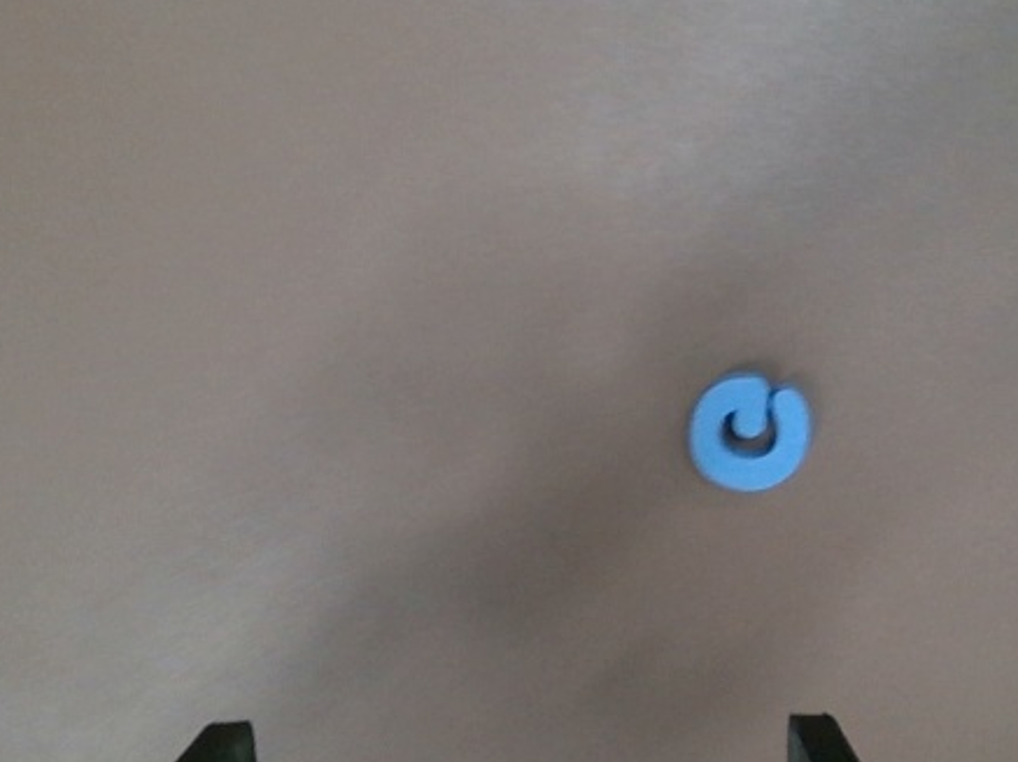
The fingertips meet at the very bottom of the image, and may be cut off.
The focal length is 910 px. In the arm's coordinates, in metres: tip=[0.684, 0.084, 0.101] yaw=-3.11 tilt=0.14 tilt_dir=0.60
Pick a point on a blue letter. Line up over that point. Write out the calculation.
Blue letter: pixel (746, 434)
Where the gripper would land: (585, 540)
Offset right in the picture: about 0.045 m
Offset up in the picture: about 0.034 m
Picture right, in the arm's axes = (cos(yaw), sin(yaw)) = (cos(-3.11), sin(-3.11)) = (-1.000, -0.032)
Picture up, in the arm's axes = (-sin(yaw), cos(yaw)) = (0.032, -1.000)
Move = offset right * picture right + offset up * picture up = 0.045 * (-1.000, -0.032) + 0.034 * (0.032, -1.000) = (-0.044, -0.035) m
New position = tip + move = (0.684, 0.084) + (-0.044, -0.035) = (0.640, 0.049) m
Distance to move = sqrt((-0.044)^2 + (-0.035)^2) = 0.056 m
Already lined up (within 0.02 m)? 0.056 >= 0.02, so no
